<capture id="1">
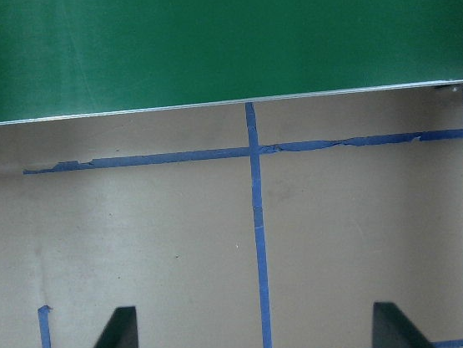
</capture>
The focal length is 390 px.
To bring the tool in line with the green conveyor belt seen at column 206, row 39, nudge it left.
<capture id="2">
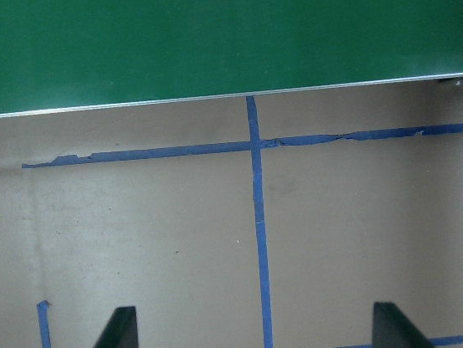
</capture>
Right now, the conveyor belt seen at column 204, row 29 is 0.257m from the gripper tips.
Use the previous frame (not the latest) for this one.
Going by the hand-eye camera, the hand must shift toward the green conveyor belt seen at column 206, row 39 up.
